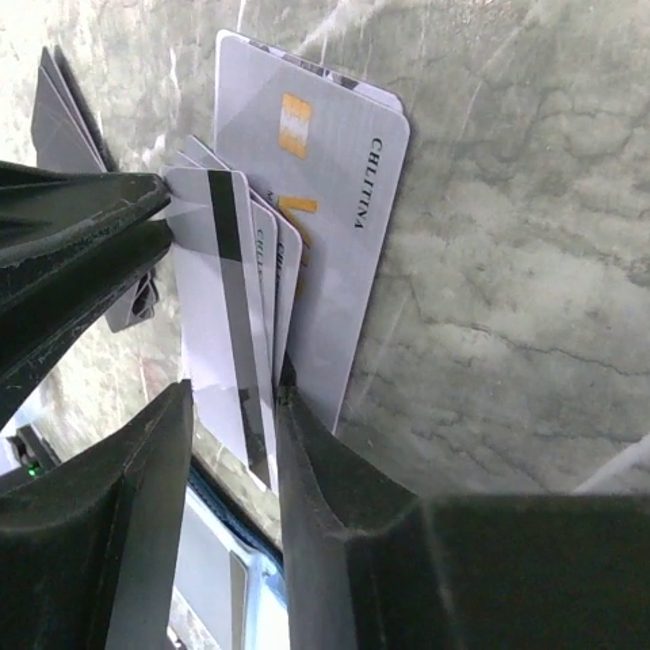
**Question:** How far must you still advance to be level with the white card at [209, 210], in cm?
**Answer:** roughly 3.7 cm

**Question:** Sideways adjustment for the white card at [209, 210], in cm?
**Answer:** left 0.6 cm

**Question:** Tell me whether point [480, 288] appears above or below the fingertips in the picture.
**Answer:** above

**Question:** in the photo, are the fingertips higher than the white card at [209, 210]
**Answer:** no

